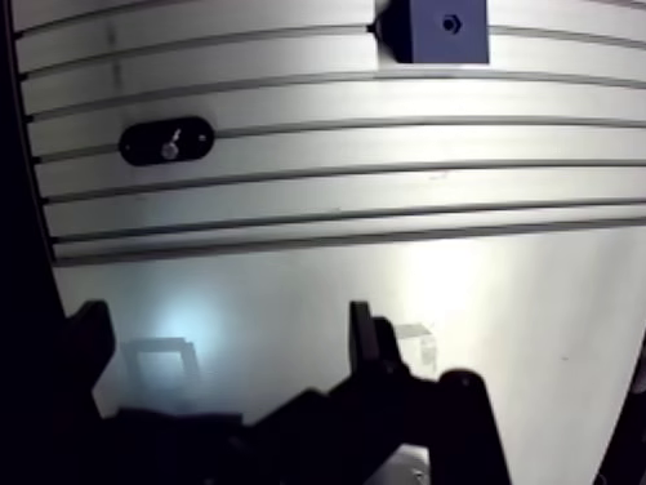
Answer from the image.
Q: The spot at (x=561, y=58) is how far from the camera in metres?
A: 0.482 m
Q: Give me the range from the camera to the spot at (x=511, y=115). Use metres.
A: 0.509 m
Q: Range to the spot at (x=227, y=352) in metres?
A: 0.583 m
